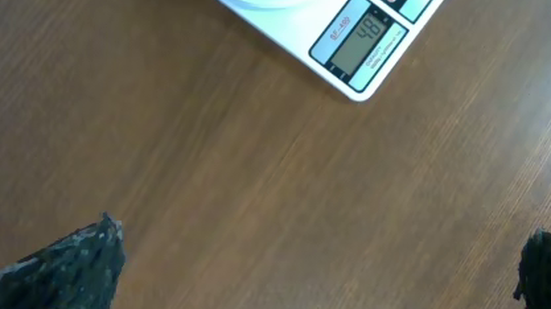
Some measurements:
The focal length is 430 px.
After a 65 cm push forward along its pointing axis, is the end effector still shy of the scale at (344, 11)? no
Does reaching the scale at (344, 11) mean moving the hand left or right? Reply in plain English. Relative to my fingers, the scale at (344, 11) is on my right.
